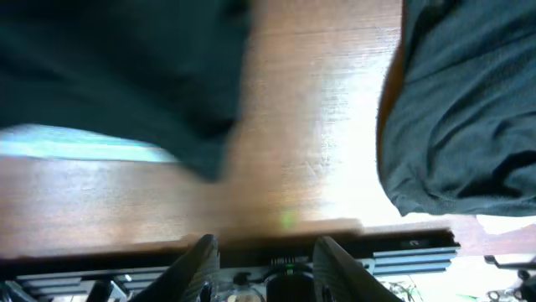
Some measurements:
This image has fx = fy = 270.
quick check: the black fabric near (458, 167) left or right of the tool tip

right

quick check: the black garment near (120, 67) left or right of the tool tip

left

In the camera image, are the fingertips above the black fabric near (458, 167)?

no

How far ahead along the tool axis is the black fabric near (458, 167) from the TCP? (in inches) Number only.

5

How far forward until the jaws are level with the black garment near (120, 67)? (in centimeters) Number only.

13

